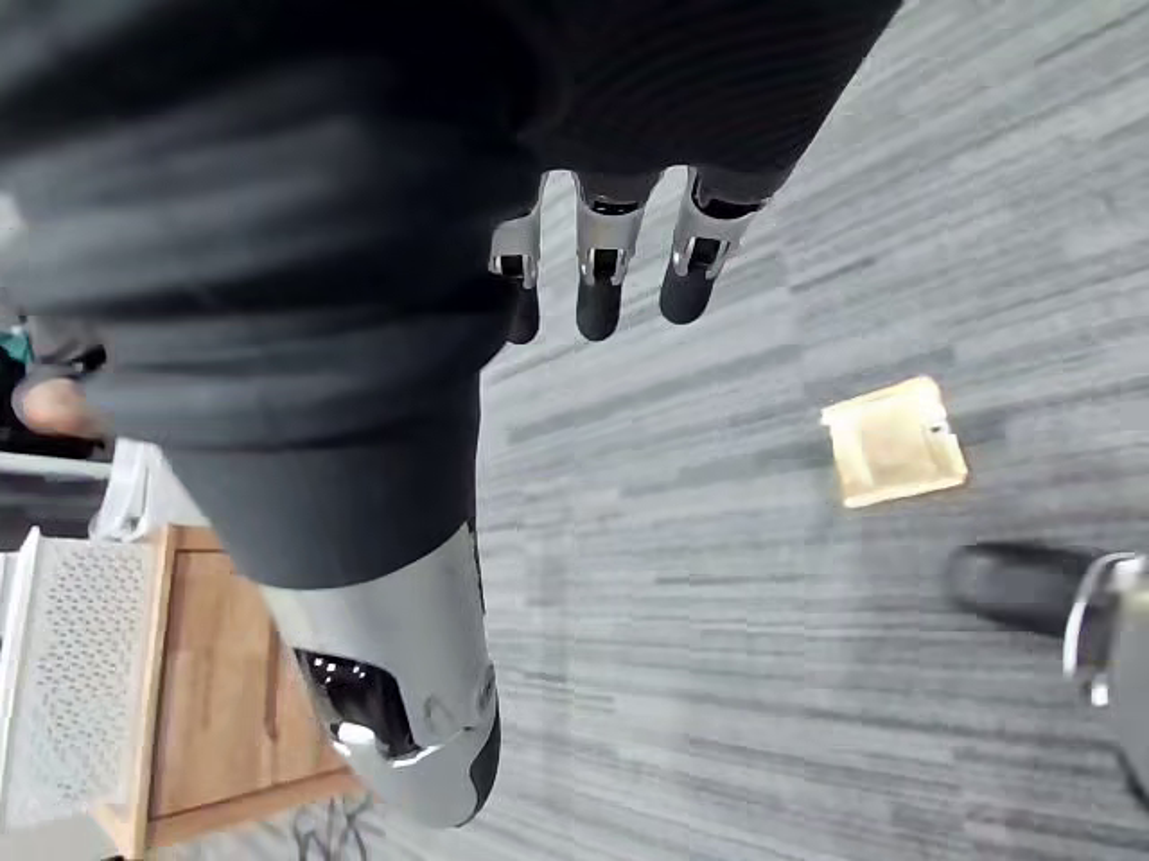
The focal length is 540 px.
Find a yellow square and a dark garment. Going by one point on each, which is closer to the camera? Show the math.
Yellow square: pixel (894, 443), depth: about 54.5 cm
Dark garment: pixel (261, 189), depth: about 4.6 cm
Depths: 4.6 < 54.5
Answer: dark garment
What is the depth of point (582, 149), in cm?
7.4
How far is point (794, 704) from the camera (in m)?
0.577
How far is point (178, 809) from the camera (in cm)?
69.5
